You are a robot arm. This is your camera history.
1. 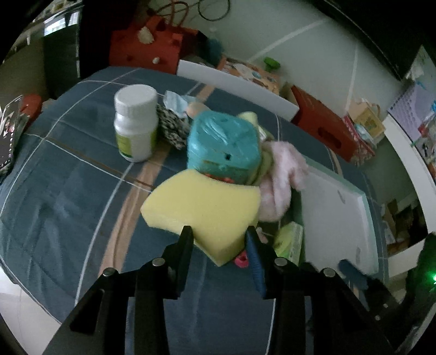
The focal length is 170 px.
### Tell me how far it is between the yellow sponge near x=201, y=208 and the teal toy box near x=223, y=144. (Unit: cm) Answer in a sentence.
The real-world distance between the yellow sponge near x=201, y=208 and the teal toy box near x=223, y=144 is approximately 7.1 centimeters.

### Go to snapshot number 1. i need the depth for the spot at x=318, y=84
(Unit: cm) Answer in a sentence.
The camera is separated from the spot at x=318, y=84 by 58.2 centimeters.

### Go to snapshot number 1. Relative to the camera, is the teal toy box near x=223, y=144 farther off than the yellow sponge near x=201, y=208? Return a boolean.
true

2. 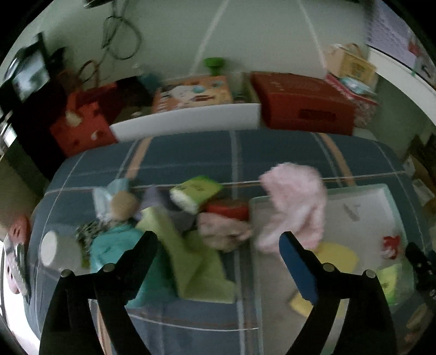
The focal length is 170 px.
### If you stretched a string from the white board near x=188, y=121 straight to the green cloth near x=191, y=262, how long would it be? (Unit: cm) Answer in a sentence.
The actual distance between the white board near x=188, y=121 and the green cloth near x=191, y=262 is close to 32.4 centimeters.

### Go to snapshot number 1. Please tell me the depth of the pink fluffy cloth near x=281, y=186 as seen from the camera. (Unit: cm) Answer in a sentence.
The pink fluffy cloth near x=281, y=186 appears at a camera distance of 19.7 centimeters.

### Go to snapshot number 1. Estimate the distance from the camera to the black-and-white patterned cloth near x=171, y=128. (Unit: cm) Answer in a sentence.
The distance between the lens and the black-and-white patterned cloth near x=171, y=128 is 20.8 centimeters.

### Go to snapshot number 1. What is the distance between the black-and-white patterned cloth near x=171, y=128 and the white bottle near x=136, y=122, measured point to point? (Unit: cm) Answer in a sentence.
The segment joining the black-and-white patterned cloth near x=171, y=128 and the white bottle near x=136, y=122 has a length of 5.4 centimeters.

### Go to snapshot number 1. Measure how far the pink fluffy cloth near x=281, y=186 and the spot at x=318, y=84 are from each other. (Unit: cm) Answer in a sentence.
Between the pink fluffy cloth near x=281, y=186 and the spot at x=318, y=84, the distance is 74.8 centimeters.

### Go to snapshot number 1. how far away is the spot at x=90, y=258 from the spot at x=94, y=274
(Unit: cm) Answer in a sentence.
The vector from the spot at x=94, y=274 to the spot at x=90, y=258 has a length of 1.8 centimeters.

